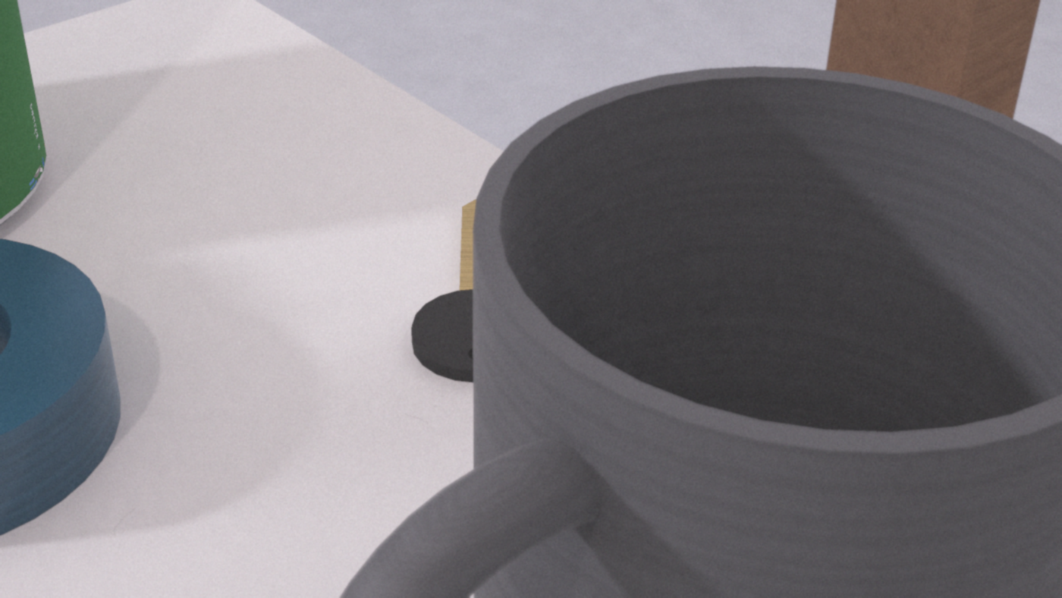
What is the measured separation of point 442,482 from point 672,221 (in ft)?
0.219

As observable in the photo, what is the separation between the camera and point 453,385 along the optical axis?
0.277 m

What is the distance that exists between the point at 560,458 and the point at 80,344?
0.123 metres

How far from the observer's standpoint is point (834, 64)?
1.656 meters

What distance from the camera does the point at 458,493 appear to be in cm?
15.2

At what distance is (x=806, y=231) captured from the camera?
219 millimetres

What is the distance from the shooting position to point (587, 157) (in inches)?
7.93

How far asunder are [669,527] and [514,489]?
17mm

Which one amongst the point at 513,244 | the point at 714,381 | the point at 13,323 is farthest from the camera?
the point at 13,323

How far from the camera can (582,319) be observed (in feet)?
0.713

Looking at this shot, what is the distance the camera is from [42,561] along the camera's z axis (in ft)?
0.788

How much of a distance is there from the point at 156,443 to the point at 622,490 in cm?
12.8

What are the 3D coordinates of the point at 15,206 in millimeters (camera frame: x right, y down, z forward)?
(-104, -19, 312)

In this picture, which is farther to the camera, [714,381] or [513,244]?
[714,381]

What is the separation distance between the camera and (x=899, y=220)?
0.213m

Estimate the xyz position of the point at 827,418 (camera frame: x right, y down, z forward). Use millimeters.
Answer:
(46, 18, 237)

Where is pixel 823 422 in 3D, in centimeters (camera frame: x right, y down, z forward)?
(4.5, 1.9, 23.7)

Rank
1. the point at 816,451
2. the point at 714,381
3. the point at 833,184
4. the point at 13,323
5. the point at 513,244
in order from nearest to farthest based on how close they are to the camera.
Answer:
1. the point at 816,451
2. the point at 513,244
3. the point at 833,184
4. the point at 714,381
5. the point at 13,323

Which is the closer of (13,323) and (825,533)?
(825,533)

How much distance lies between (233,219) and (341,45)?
2.096 m

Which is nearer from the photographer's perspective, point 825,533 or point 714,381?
point 825,533

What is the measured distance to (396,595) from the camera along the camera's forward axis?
14.7cm
